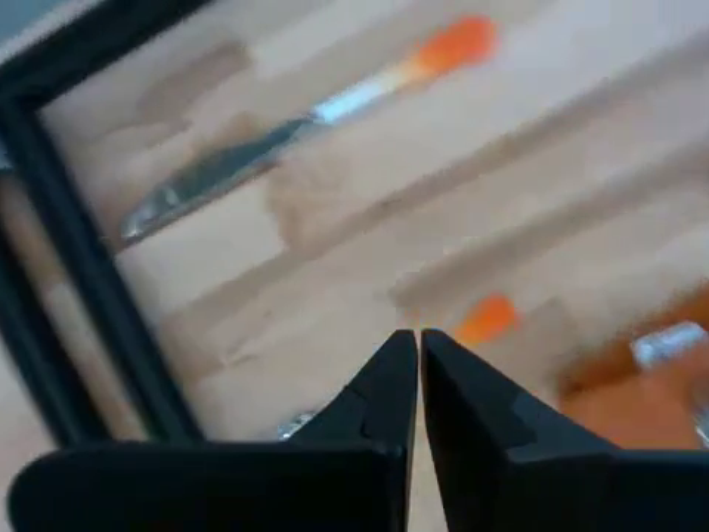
In camera coordinates, the spot at (262, 311) has a depth of 0.280m.
The spot at (313, 209) has a depth from the camera of 0.271m.
From the viewpoint of this photo, the knife at (299, 126) is 0.270m away.
